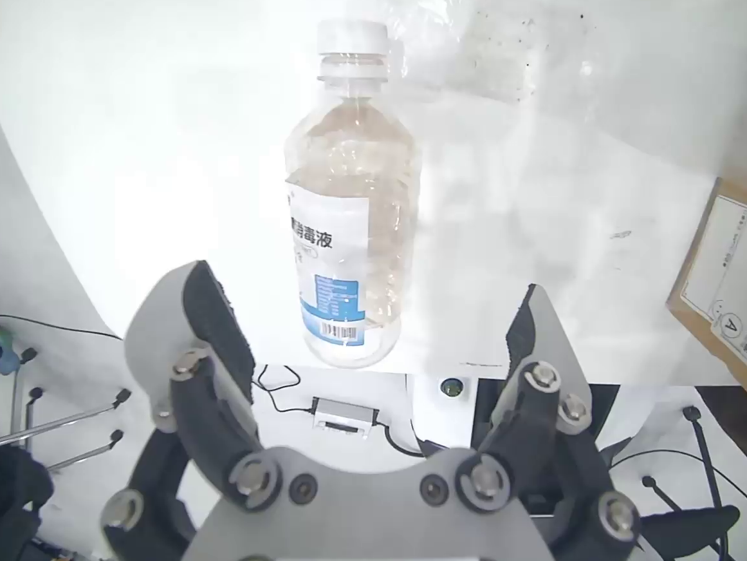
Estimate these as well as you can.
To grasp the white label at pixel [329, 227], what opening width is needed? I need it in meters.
My estimate is 0.039 meters.
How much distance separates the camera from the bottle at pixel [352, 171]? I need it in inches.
About 5.5 inches from the camera.
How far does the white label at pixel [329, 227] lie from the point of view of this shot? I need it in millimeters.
It's roughly 146 millimeters from the lens.
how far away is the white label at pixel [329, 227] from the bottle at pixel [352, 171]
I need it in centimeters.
About 2.8 centimeters.
